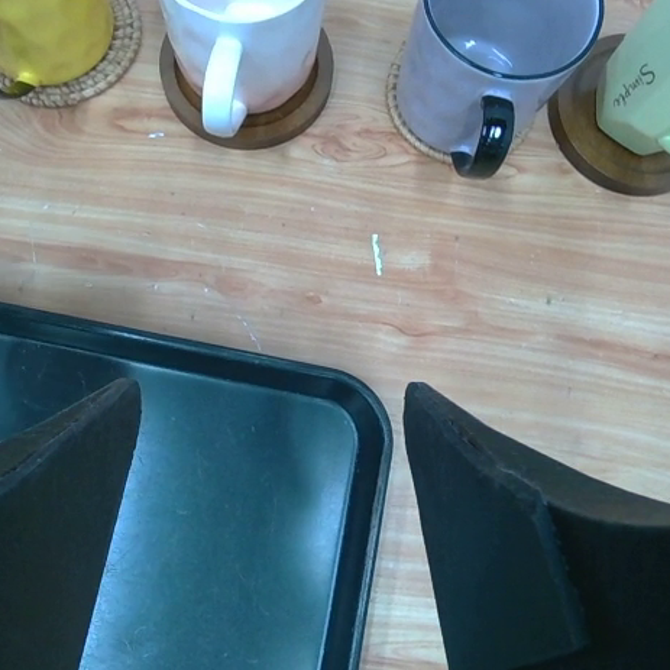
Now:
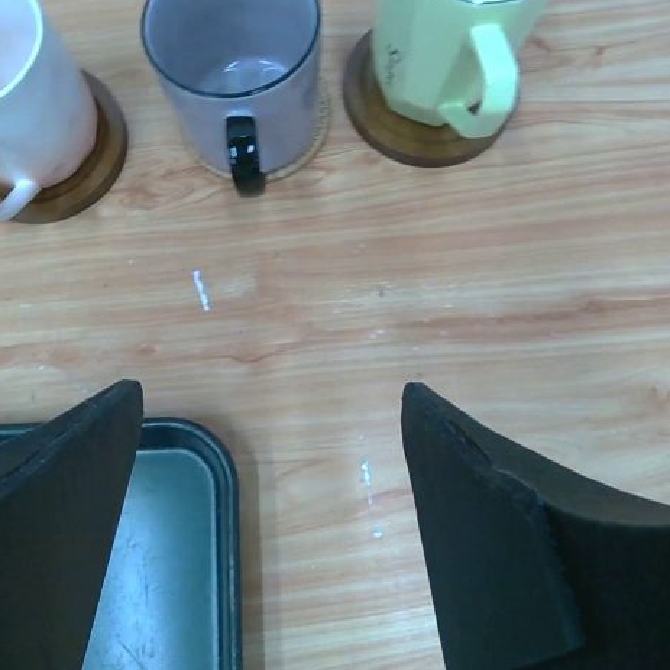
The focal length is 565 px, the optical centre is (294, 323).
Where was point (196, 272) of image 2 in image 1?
[374, 236]
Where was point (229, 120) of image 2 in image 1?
[487, 99]
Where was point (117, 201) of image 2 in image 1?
[310, 146]
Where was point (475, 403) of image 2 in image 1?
[616, 427]
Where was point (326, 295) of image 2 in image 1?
[496, 290]
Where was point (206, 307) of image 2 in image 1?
[378, 272]
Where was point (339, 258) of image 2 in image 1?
[515, 257]
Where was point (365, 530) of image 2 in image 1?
hidden
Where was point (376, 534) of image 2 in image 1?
hidden
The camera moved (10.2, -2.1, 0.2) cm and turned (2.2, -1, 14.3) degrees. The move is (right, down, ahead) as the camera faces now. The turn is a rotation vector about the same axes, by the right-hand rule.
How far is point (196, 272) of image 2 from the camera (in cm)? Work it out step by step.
Match in image 1: (374, 236)
Lens distortion: small
With the camera's turn undone = (374, 236) rotated by (-2.2, 1, -14.3) degrees = (362, 240)
Shift in x = 362 - 196 = 166 px
Pixels from centre = 362 - 294 = 68 px
Depth = (focal length × move right - pixels from centre × move ahead) / shift = (565 × 10.2 - 68 × 0.2) / 166 = (5763 - 13.6) / 166 = 5749.4 / 166 = 34.6 cm
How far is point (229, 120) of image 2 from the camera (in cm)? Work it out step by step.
Match in image 1: (487, 99)
Lens distortion: small
With the camera's turn undone = (487, 99) rotated by (-2.2, 1, -14.3) degrees = (437, 81)
Shift in x = 437 - 229 = 208 px
Pixels from centre = 437 - 294 = 143 px
Depth = (focal length × move right - pixels from centre × move ahead) / shift = (565 × 10.2 - 143 × 0.2) / 208 = (5763 - 28.6) / 208 = 5734.4 / 208 = 27.6 cm
